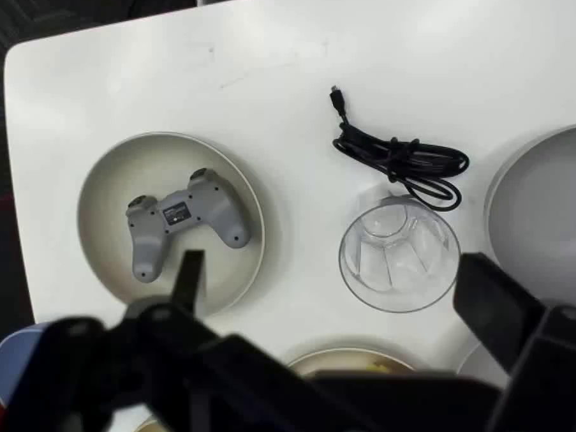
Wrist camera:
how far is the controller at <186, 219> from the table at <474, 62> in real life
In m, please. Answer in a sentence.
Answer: The vector from the table at <474, 62> to the controller at <186, 219> has a length of 0.336 metres.
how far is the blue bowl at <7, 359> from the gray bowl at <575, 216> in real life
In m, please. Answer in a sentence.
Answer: The vector from the gray bowl at <575, 216> to the blue bowl at <7, 359> has a length of 0.680 metres.
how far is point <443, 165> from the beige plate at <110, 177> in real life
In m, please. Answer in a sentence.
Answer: The vector from the beige plate at <110, 177> to point <443, 165> has a length of 0.358 metres.
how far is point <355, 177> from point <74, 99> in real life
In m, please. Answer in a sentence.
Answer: The vector from point <74, 99> to point <355, 177> has a length of 0.341 metres.
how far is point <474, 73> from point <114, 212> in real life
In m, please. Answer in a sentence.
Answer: The vector from point <114, 212> to point <474, 73> has a length of 0.419 metres.
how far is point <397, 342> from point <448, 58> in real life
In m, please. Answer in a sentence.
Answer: The vector from point <448, 58> to point <397, 342> has a length of 0.321 metres.
